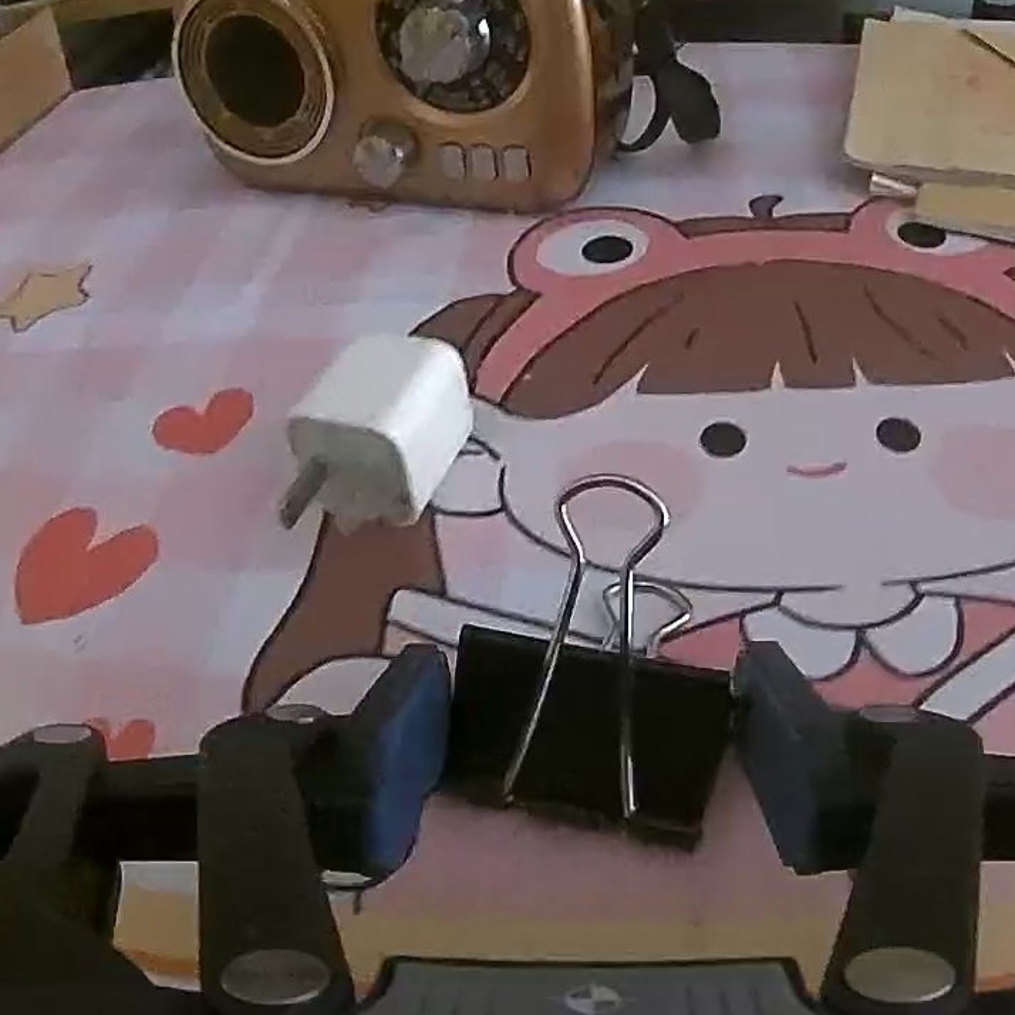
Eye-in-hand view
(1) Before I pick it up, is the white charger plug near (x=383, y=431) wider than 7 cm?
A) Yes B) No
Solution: B
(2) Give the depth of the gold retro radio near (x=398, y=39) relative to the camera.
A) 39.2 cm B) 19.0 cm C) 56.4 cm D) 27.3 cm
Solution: D
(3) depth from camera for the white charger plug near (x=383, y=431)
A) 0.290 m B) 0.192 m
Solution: B
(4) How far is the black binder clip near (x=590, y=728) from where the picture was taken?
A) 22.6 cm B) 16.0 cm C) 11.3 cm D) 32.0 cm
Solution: B
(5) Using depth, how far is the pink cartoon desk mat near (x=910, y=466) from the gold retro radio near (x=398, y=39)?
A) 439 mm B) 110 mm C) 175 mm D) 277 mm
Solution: C
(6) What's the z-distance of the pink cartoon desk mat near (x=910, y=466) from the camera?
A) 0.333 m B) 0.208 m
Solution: B
